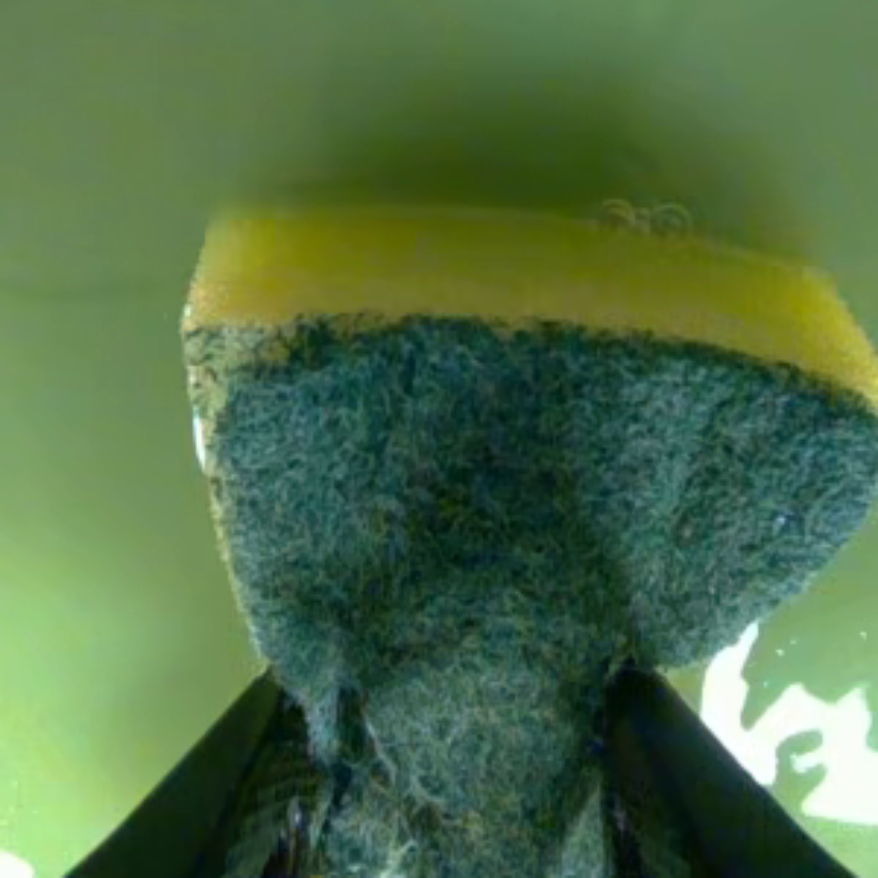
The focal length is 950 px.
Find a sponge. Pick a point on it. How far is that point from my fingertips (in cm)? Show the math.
Where the fingertips would meet: at (455, 710), depth ≈ 9.5 cm
Sponge: at (539, 443), depth ≈ 7.1 cm
Forward = object depth - fingertip depth = 7.1 - 9.5 = -2.4 cm
Right of the fingertips ≈ 0.7 cm
Down from the fingertips ≈ -2.8 cm
Total distance = √(forward² + right² + down²) = √((-2.4)² + 0.7² + (-2.8)²) = 3.8 cm
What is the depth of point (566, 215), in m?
0.09
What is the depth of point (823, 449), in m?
0.07
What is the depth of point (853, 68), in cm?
8.3
